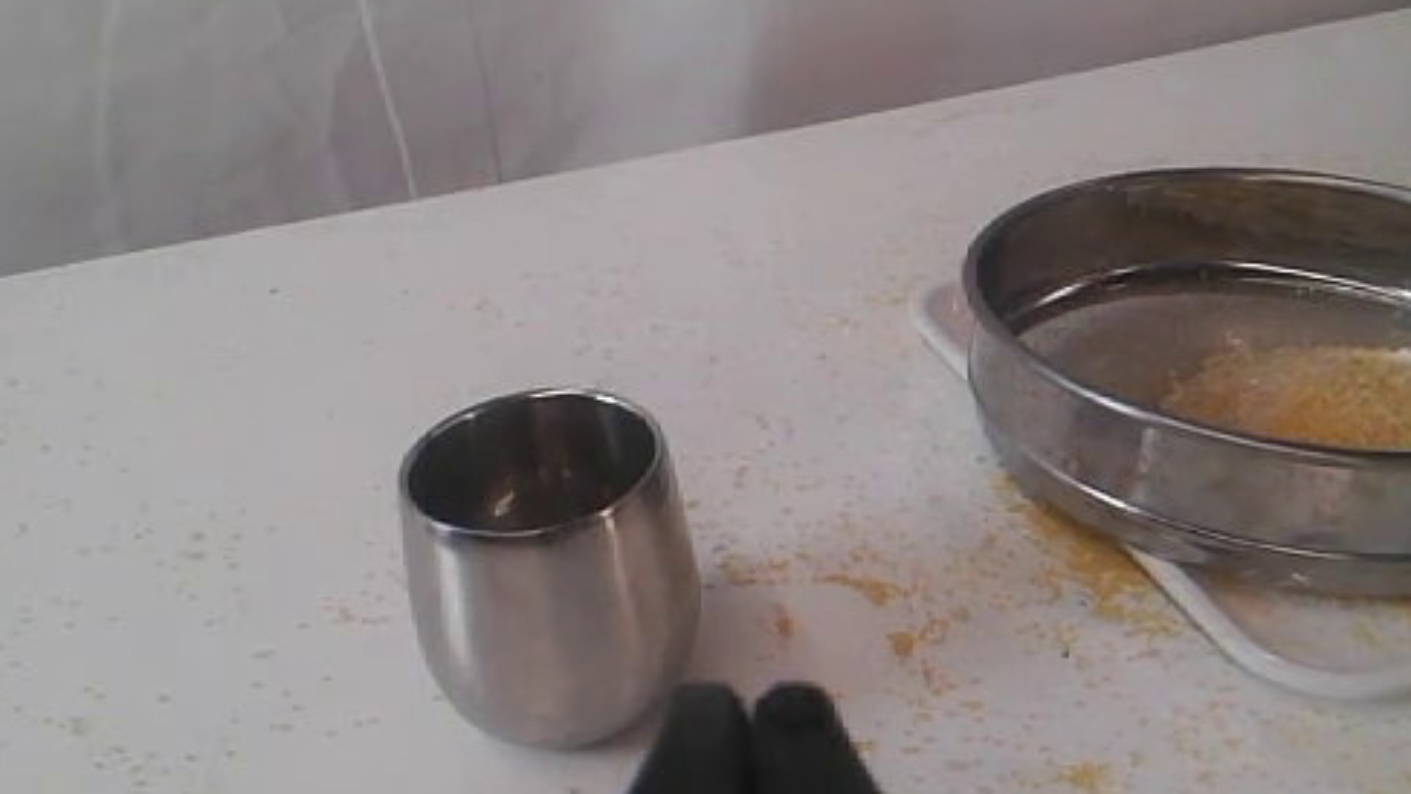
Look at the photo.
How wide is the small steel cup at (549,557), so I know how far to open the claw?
6.9 cm
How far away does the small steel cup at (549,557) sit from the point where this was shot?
33.2 cm
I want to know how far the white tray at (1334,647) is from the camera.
38.3 cm
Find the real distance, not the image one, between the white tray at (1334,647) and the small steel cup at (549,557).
21.1 cm
